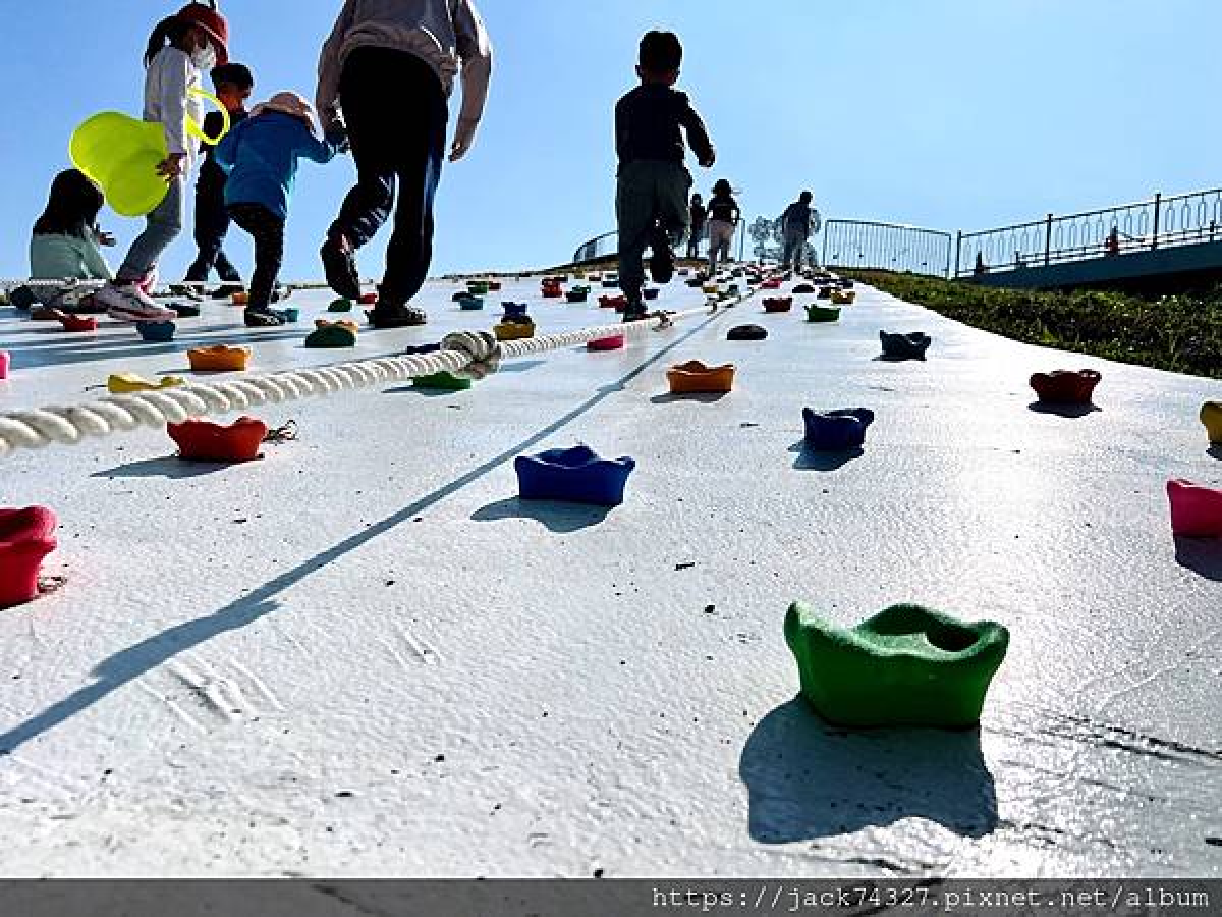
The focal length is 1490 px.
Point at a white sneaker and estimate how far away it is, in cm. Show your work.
Pixel: (131, 304)
Opposite edges: (94, 294), (172, 318)
Span in pixels = √((172 − 94)² + (318 − 294)²) = 82 px
Real span ≈ 18.5 cm
Distance from the camera = focal length × real span / span in pixels = 1490 × 18.5 / 82 = 336.2 cm
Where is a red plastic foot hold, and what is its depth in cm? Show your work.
Pixel: (218, 441)
Opposite edges: (172, 439), (265, 437)
Span in pixels = √((265 − 172)² + (439 − 437)²) = 93 px
Real span ≈ 11.0 cm
Distance from the camera = focal length × real span / span in pixels = 1490 × 11.0 / 93 = 176.2 cm
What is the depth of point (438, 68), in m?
2.91
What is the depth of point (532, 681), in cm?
130.2
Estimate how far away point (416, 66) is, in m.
2.88
